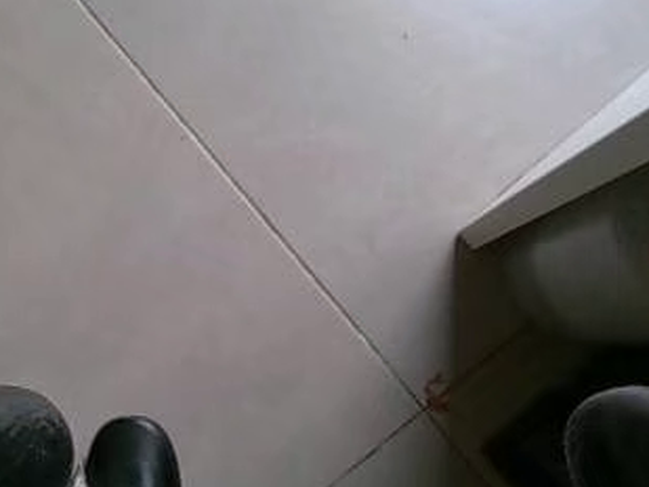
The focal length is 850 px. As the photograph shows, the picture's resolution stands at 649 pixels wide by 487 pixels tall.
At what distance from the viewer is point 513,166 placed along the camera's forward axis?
0.695 meters

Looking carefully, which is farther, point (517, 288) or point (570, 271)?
point (517, 288)

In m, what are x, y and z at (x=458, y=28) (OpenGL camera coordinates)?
(0.104, 0.167, -0.705)

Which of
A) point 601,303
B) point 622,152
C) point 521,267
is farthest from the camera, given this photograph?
point 521,267

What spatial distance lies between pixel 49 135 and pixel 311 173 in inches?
8.31

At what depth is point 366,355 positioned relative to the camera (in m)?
0.673

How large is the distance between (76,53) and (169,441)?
318mm

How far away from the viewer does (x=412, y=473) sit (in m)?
0.663

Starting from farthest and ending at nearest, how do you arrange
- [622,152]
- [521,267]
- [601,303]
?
[521,267] > [601,303] > [622,152]

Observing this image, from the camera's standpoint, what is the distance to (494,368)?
675mm

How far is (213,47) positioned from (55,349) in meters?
0.271

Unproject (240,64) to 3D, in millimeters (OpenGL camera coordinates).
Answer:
(-68, 140, -693)

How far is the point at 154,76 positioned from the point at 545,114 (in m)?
0.309

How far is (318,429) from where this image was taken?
66.4 cm

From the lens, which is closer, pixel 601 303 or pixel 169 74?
pixel 601 303

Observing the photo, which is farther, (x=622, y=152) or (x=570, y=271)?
(x=570, y=271)

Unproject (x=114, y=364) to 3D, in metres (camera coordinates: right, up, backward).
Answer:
(-0.167, -0.096, -0.660)

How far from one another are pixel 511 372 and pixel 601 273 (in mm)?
173

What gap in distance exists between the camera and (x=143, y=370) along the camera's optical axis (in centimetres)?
66.1

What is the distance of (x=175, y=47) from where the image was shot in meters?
0.691

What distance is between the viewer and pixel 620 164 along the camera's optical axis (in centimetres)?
41.1

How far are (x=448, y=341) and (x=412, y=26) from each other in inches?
9.84

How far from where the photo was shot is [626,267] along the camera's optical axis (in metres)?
0.494
